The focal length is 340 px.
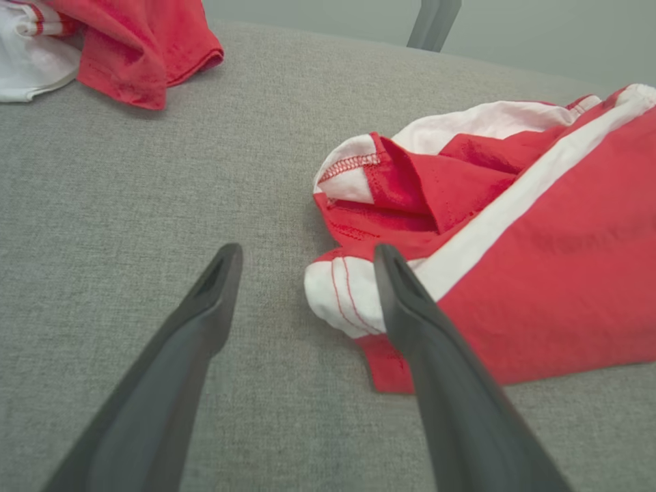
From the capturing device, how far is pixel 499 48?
0.673 m

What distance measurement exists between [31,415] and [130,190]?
110 millimetres

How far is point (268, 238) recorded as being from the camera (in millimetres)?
171

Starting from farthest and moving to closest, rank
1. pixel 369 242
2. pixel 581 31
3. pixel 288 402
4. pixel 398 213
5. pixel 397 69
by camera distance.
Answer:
pixel 581 31 > pixel 397 69 > pixel 398 213 > pixel 369 242 > pixel 288 402

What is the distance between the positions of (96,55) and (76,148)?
66 millimetres

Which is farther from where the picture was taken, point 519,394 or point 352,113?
point 352,113

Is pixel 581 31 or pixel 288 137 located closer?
pixel 288 137

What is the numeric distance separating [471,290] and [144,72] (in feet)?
0.678

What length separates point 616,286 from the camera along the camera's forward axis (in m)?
0.157

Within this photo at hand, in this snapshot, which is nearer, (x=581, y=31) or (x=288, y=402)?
(x=288, y=402)

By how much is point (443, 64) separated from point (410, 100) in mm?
112

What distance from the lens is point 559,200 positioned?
17.1 centimetres

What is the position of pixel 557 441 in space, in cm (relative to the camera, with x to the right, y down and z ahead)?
(10.0, 8.5, 15.4)

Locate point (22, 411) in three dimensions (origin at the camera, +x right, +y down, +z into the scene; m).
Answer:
(-0.114, 0.062, 0.111)

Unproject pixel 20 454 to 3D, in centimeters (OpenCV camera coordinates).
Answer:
(-10.9, 7.5, 10.6)

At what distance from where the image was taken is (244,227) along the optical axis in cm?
17.1

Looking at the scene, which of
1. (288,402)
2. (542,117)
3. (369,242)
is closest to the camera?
(288,402)

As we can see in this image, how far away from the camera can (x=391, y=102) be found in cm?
26.9

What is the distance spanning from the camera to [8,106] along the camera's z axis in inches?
7.36

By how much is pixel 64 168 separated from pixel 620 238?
11.37 inches

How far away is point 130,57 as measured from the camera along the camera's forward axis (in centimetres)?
18.5

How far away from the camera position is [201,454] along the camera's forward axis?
12.0cm

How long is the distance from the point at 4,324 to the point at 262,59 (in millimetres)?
258
